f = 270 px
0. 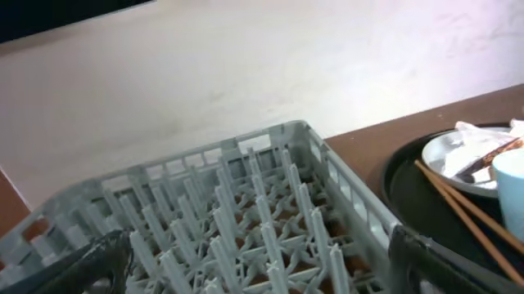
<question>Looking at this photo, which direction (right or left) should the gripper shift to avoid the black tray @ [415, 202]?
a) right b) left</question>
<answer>b)</answer>
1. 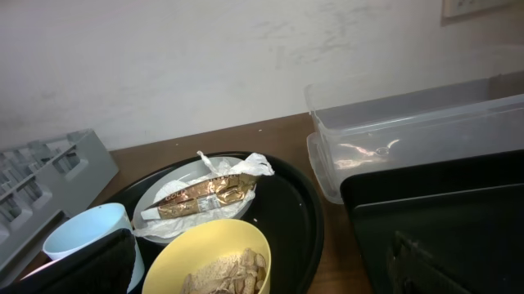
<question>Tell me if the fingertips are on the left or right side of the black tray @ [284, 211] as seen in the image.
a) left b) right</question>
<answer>a)</answer>
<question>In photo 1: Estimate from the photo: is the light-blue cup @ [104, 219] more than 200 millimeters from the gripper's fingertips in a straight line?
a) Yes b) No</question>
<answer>a)</answer>
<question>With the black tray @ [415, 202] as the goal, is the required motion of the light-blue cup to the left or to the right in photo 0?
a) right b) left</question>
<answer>b)</answer>
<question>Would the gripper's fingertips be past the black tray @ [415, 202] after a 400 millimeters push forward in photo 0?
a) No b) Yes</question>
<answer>b)</answer>
